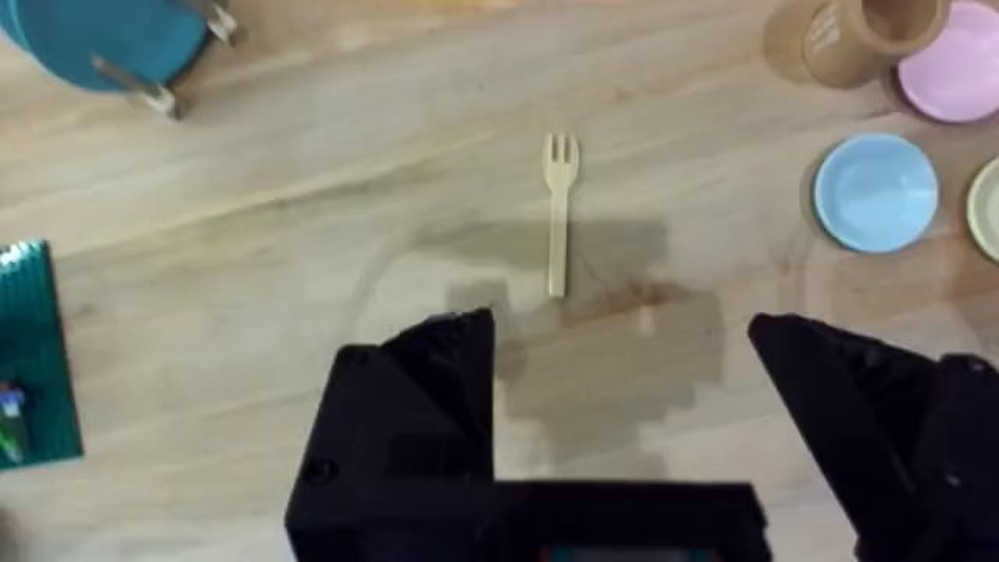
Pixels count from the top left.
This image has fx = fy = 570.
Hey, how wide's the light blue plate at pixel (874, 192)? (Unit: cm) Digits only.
8.0

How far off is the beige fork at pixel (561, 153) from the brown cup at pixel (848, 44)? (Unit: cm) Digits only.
18.4

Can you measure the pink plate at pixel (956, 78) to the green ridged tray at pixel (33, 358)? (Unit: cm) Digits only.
67.3

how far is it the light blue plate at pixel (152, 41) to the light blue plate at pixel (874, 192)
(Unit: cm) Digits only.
49.5

